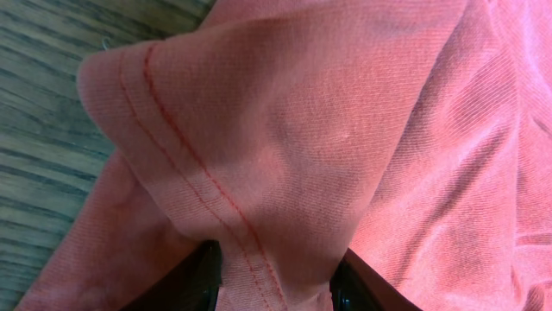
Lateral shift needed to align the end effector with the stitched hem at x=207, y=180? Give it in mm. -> left by 20 mm
